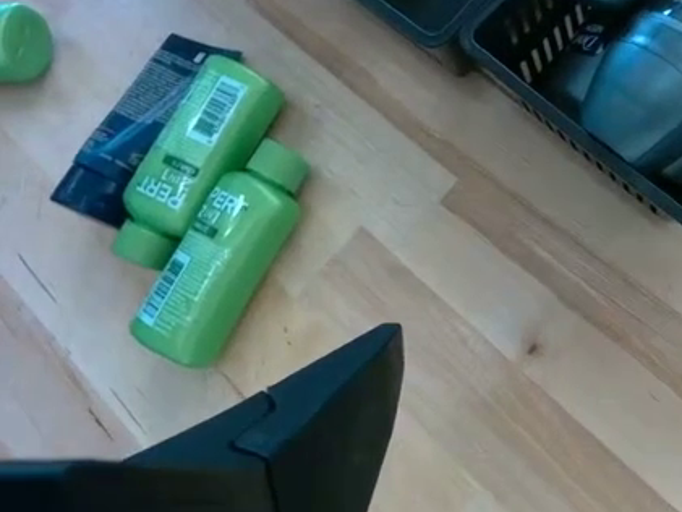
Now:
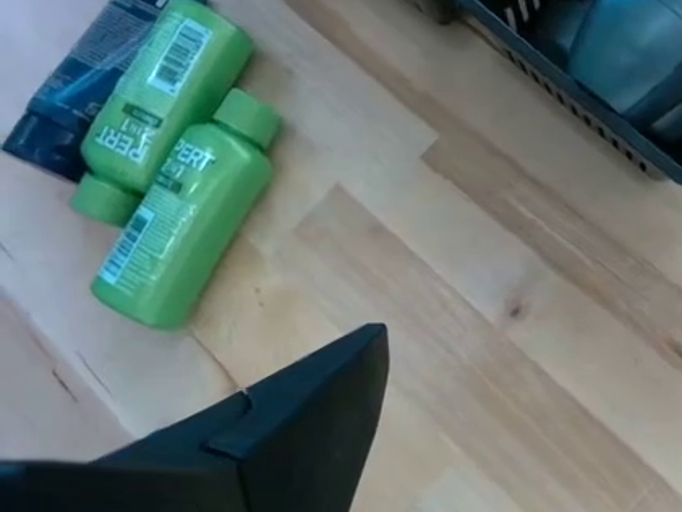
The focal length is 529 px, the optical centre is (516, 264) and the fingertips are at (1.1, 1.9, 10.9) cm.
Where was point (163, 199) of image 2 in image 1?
[199, 243]
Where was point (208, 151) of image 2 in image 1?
[241, 198]
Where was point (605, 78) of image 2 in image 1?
[615, 129]
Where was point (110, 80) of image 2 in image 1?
[152, 132]
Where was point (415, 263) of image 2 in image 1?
[436, 302]
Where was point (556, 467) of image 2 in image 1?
[573, 500]
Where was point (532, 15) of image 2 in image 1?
[545, 67]
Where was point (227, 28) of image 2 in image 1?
[261, 83]
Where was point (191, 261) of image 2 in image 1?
[224, 302]
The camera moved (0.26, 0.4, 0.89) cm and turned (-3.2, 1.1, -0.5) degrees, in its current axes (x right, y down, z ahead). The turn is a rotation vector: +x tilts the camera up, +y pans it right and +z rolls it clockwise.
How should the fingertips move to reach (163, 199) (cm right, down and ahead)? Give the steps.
Match in image 1: (199, 243)
Lens distortion: small
Corrected for the turn = (199, 243) rotated by (3.2, -1.1, 0.5) degrees = (184, 210)
Parallax in x = 184 - 163 = 21 px
Pixels from centre = 184 - 516 = -332 px
Depth = (focal length · move right - pixels from centre · move ahead) / parallax = (529 · 0.26 - (-332) · 0.89) / 21 = (137.54 - (-295.48)) / 21 = 433.02 / 21 = 20.6 cm
Right of the camera ≈ -13.9 cm
Down from the camera ≈ -2.6 cm
From the fingertips = (right, down, depth) - fingertips = (-13.9, -2.6, 20.6) - (1.1, 1.9, 10.9) = (-15.0, -4.5, 9.7) cm
Is that point where the fingertips would close? no
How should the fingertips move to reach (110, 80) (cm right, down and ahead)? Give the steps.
Match in image 1: (152, 132)
Lens distortion: small
Corrected for the turn = (152, 132) rotated by (3.2, -1.1, 0.5) degrees = (132, 95)
Parallax in x = 132 - 110 = 22 px
Pixels from centre = 132 - 516 = -384 px
Depth = (focal length · move right - pixels from centre · move ahead) / parallax = (529 · 0.26 - (-384) · 0.89) / 22 = (137.54 - (-341.76)) / 22 = 479.3 / 22 = 21.8 cm
Right of the camera ≈ -17.0 cm
Down from the camera ≈ -7.7 cm
From the fingertips = (right, down, depth) - fingertips = (-17.0, -7.7, 21.8) - (1.1, 1.9, 10.9) = (-18.1, -9.6, 10.9) cm
Is that point where the fingertips would close? no
